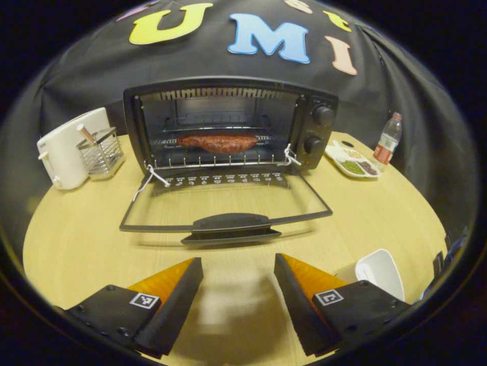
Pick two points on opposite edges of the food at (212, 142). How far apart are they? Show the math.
Real span ~ 12.9 cm
Edge pixels: (176, 142), (255, 144)
Apparent span = sqrt((255 - 176)**2 + (144 - 142)**2) = 79 px
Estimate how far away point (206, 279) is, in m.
0.158
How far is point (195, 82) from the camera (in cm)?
17.1
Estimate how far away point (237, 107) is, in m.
0.425
